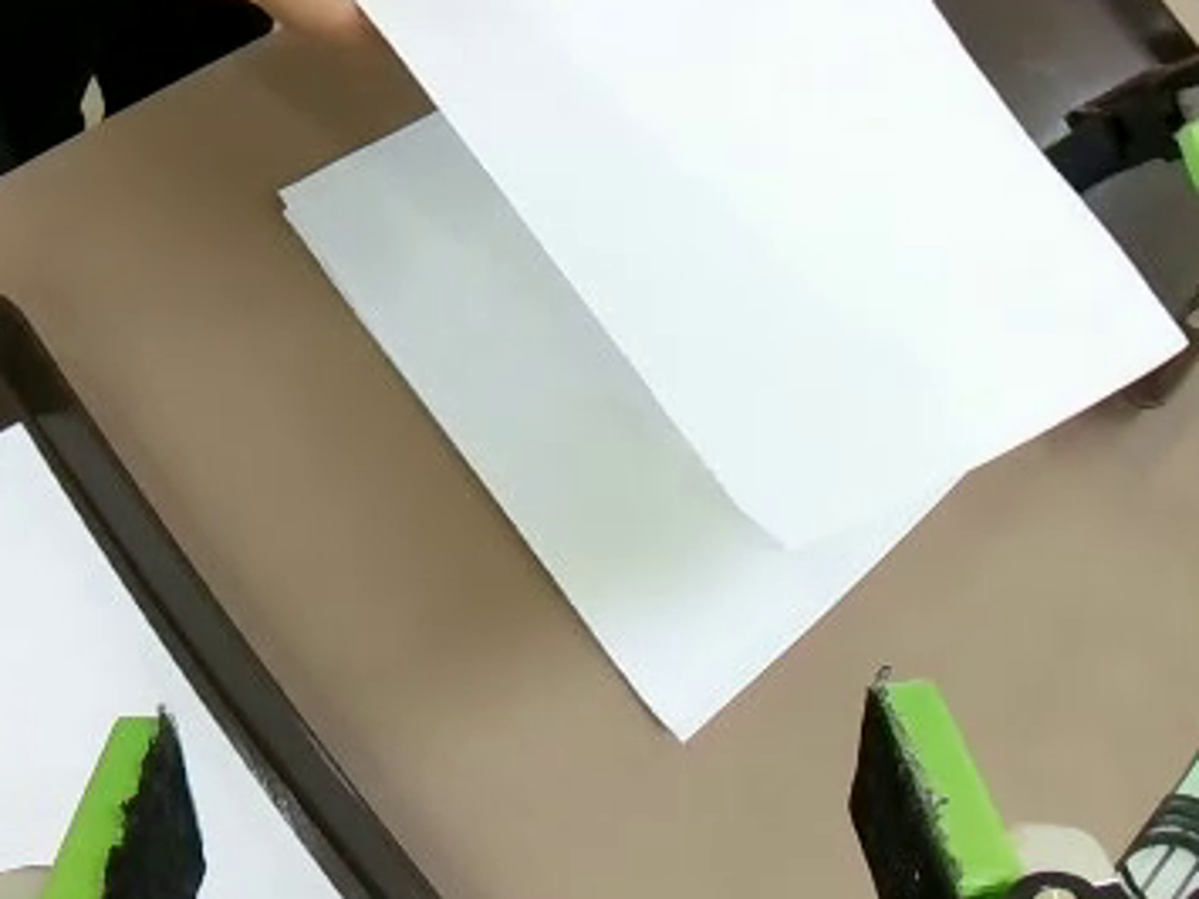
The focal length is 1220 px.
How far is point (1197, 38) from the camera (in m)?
0.746
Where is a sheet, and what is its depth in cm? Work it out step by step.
Position in the image: (670, 572)
Opposite edges: (369, 150), (819, 617)
Apparent size = √((819 - 369)² + (617 - 150)²) = 649 px
True size ≈ 30.4 cm
Depth = focal length · true size / apparent size = 1220 · 30.4 / 649 = 57.1 cm
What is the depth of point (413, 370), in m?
0.538
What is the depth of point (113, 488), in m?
0.471
